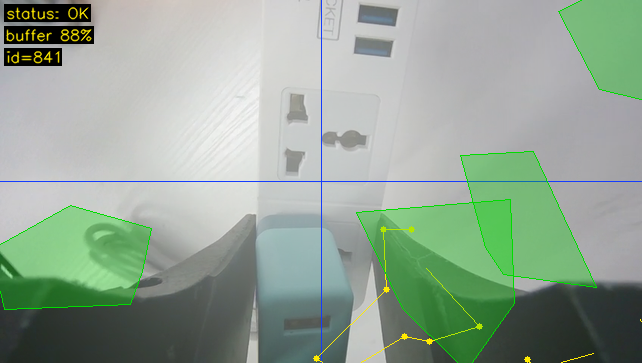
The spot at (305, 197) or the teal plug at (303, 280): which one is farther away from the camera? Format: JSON {"estimate": "spot at (305, 197)"}
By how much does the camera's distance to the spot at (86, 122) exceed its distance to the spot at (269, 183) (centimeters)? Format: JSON {"estimate_cm": 17.1}
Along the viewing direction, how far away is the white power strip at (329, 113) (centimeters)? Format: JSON {"estimate_cm": 11.4}
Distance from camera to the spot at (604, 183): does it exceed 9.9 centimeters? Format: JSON {"estimate": true}
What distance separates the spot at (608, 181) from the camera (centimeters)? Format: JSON {"estimate_cm": 23.2}
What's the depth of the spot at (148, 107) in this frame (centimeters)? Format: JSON {"estimate_cm": 28.1}
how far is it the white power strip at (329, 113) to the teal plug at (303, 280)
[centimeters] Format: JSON {"estimate_cm": 5.7}
